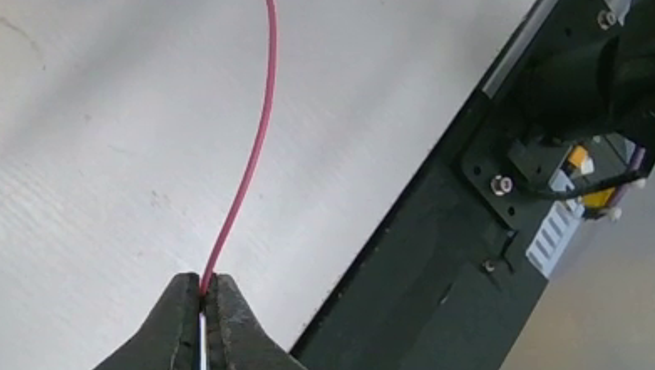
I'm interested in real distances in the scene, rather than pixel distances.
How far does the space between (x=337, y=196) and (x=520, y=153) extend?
0.146 m

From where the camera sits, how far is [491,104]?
52.3 cm

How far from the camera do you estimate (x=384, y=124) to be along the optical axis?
469 mm

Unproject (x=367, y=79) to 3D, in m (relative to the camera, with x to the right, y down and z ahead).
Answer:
(0.023, -0.066, 0.465)

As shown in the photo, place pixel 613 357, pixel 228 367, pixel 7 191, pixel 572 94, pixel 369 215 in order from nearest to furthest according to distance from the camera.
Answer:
pixel 228 367 < pixel 7 191 < pixel 369 215 < pixel 572 94 < pixel 613 357

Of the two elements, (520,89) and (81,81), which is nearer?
(81,81)

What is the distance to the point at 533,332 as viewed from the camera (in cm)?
52.9

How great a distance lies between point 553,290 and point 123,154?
328 millimetres

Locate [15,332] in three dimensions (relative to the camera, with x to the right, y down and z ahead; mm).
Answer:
(-151, 72, 334)

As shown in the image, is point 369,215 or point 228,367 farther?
point 369,215

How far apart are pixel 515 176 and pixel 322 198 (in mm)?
154

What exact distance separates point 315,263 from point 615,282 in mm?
268

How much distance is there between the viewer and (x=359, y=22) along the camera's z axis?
465 mm

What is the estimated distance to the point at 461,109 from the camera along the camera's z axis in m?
0.514

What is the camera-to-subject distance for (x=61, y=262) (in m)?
0.349

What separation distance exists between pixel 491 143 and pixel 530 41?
91 millimetres

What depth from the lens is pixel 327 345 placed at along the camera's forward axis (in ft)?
1.426

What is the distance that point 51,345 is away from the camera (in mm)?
343

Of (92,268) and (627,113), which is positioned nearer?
(92,268)

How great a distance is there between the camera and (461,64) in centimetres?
51.0

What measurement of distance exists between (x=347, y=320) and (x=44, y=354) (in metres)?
0.182

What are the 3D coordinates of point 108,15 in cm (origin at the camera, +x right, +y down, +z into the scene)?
(-11.6, -9.0, 37.4)

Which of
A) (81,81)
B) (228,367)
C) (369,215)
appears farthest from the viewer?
(369,215)
